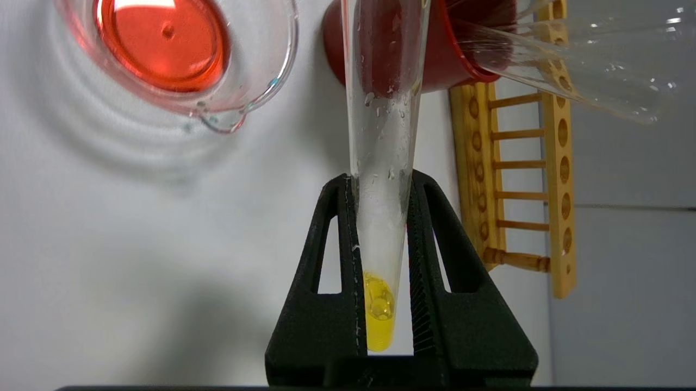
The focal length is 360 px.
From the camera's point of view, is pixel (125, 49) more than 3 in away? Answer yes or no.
Yes.
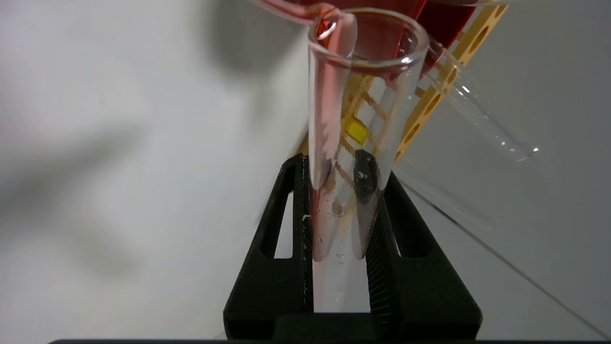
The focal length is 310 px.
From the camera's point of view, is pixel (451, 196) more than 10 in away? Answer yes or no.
Yes.
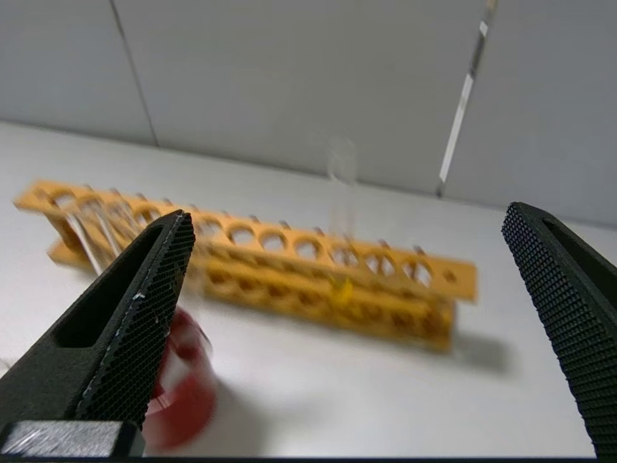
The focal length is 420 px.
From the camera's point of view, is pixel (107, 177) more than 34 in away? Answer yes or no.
No.
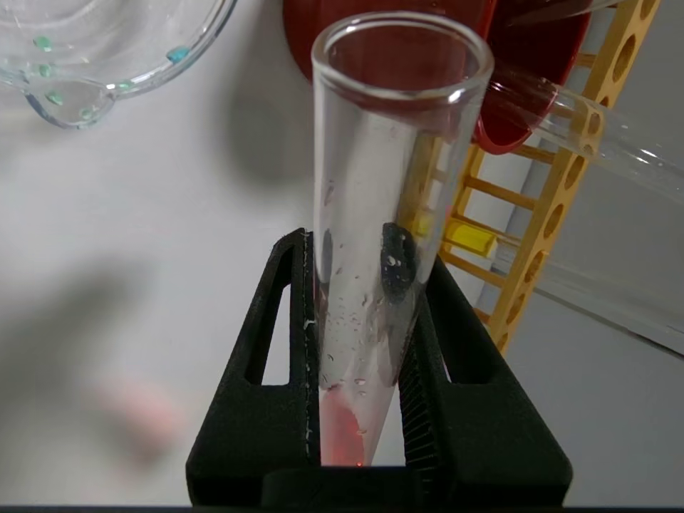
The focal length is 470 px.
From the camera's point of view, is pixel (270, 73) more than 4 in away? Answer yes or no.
Yes.
